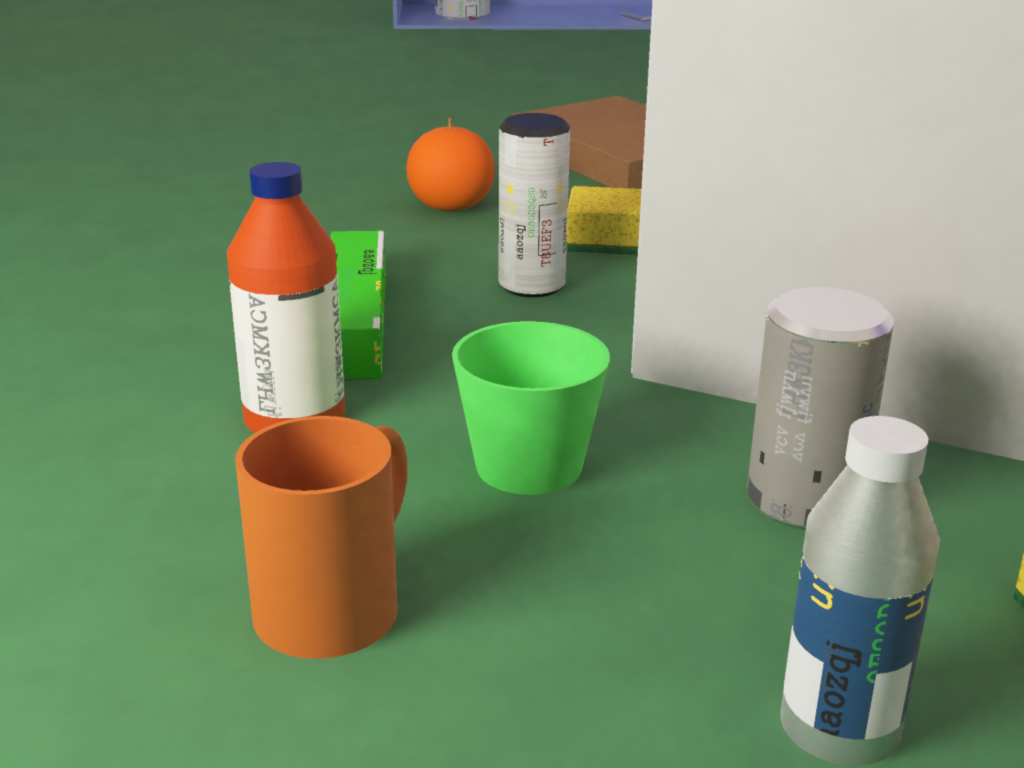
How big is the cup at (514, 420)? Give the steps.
Real span: about 10.6 cm
Edges: (498, 488), (539, 322)
Span in pixels = sqrt((539 - 498)^2 + (488 - 322)^2) = 171 px
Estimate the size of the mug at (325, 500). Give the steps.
Real span: about 11.6 cm
Edges: (316, 416), (342, 655)
Span in pixels = sqrt((342 - 316)^2 + (655 - 416)^2) = 240 px
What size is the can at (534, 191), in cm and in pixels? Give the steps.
Real span: about 14.0 cm
Edges: (534, 113), (534, 297)
Span in pixels = 297 - 113 = 184 px
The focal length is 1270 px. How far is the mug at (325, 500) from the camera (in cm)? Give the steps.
Depth = focal length * real span / span in pixels = 1270 * 11.6 / 240 = 61.4 cm
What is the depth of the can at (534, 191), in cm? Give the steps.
Depth = focal length * real span / span in pixels = 1270 * 14.0 / 184 = 96.6 cm
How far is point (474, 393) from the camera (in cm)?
70.7
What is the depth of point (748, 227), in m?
0.788
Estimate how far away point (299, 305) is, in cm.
75.1
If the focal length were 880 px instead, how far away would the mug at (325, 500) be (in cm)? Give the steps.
Depth = focal length * real span / span in pixels = 880 * 11.6 / 240 = 42.5 cm
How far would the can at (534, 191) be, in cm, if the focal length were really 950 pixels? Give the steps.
Depth = focal length * real span / span in pixels = 950 * 14.0 / 184 = 72.3 cm
